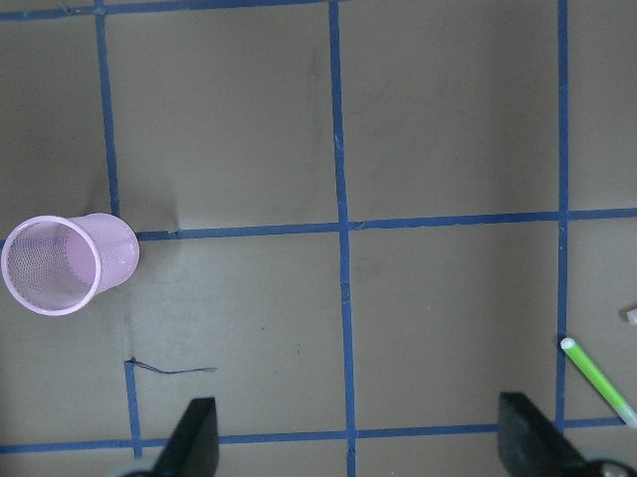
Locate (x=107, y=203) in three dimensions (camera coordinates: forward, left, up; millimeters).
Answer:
(501, 230, 38)

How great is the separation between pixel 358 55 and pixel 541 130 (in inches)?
8.28

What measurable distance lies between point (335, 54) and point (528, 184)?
0.248 meters

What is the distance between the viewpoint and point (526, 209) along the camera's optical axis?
0.501 metres

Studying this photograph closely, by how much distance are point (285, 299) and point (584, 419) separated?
1.210 ft

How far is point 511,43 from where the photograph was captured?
1.583ft

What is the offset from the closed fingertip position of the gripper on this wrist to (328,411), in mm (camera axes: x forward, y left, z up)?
(367, 2, -140)

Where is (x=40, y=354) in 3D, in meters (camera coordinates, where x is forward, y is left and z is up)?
(0.520, 0.316, -0.131)

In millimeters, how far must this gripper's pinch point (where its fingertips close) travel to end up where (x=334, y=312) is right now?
355

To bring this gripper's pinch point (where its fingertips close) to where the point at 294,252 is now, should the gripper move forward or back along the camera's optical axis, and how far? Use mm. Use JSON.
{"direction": "forward", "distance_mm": 347}

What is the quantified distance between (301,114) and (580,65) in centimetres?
29.9

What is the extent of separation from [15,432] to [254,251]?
1.151 ft

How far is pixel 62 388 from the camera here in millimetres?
524

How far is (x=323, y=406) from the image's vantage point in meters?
0.526

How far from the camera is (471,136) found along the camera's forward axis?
0.493 m

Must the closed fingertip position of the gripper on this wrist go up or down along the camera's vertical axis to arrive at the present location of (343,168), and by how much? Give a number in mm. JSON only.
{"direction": "up", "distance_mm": 133}

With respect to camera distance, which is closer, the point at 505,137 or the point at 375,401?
the point at 505,137

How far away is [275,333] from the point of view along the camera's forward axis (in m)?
0.517

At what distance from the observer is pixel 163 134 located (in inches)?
19.41

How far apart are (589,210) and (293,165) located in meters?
0.325

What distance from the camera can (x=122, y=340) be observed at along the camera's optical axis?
518 millimetres

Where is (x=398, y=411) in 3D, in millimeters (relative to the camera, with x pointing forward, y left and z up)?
(527, -89, -198)

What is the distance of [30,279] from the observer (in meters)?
0.434

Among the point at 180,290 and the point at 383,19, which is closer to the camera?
the point at 383,19
